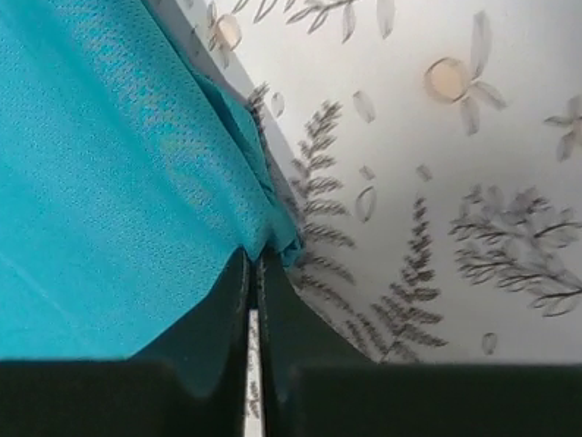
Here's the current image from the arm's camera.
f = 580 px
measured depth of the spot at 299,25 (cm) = 12.8
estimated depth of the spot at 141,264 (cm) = 17.1
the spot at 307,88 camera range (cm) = 13.3
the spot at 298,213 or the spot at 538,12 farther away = spot at 298,213
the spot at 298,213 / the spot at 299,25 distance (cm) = 4.5
